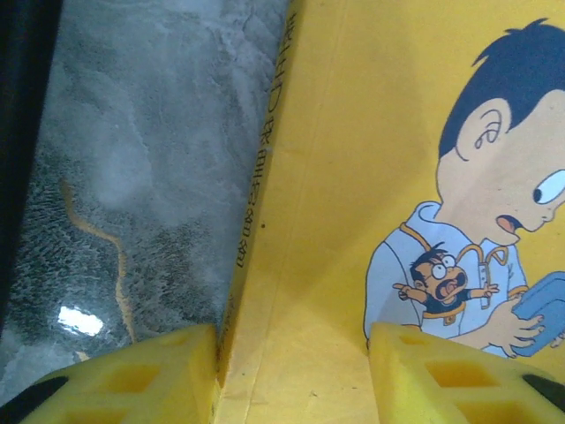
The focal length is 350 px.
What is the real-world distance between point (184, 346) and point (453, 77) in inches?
3.38

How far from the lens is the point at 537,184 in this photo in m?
0.09

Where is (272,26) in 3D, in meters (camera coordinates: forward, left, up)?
(0.079, 0.003, 0.043)

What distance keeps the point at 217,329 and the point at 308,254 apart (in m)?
0.04

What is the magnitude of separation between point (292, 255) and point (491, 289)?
6.0cm

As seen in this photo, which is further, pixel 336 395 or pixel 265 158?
pixel 336 395

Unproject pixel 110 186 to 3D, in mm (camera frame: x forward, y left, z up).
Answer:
(81, 41, 6)

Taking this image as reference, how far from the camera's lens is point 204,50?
7.8 centimetres

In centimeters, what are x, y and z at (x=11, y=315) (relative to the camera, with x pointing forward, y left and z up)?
(8.4, 6.8, -2.5)

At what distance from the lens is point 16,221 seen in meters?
0.08

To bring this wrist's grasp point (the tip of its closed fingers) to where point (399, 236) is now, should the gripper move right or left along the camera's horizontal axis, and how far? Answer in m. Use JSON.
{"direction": "right", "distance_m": 0.027}

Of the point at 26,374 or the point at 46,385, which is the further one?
the point at 26,374

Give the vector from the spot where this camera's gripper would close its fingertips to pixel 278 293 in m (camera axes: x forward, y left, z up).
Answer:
(-0.011, 0.003, 0.016)

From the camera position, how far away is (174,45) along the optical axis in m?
0.08

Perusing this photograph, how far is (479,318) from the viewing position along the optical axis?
0.323 feet

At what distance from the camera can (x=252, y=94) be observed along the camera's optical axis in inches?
3.25

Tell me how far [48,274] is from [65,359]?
0.97 inches

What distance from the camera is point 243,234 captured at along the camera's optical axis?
0.279 feet

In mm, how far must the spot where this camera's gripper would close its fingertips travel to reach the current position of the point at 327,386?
16

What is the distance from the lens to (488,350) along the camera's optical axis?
0.337ft

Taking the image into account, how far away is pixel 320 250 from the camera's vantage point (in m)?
0.08

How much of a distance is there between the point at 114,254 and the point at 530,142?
0.11 metres

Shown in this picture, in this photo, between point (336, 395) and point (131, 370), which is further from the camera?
point (336, 395)
